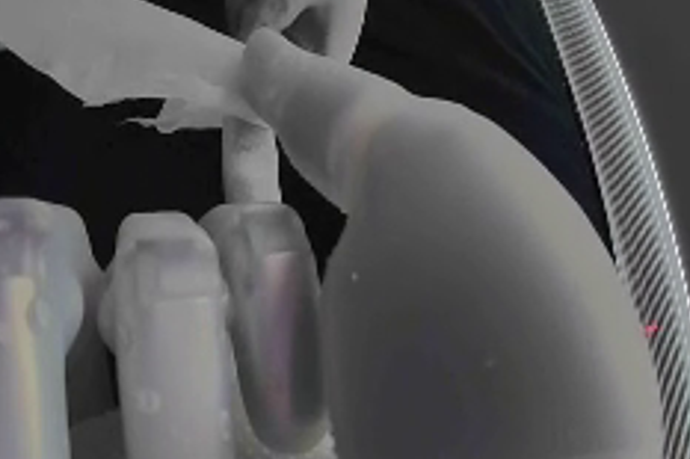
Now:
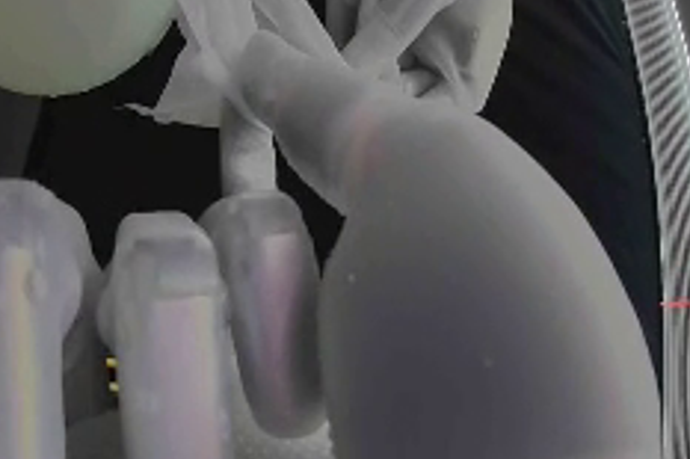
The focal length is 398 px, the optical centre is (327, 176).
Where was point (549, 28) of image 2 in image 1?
[478, 85]
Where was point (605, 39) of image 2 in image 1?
[538, 81]
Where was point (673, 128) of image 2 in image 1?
[617, 156]
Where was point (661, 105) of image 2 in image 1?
[602, 135]
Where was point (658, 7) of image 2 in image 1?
[589, 36]
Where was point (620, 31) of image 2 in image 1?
[552, 68]
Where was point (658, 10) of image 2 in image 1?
[589, 39]
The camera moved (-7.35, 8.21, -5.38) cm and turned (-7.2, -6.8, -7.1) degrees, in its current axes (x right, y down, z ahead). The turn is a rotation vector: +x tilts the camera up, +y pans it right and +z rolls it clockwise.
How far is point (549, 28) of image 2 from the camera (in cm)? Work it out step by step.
In image 1: (478, 85)
Lens distortion: too large to triangulate
Depth ≈ 115.1 cm
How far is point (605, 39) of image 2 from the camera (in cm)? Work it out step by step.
In image 1: (538, 81)
Lens distortion: too large to triangulate
Depth ≈ 130.7 cm
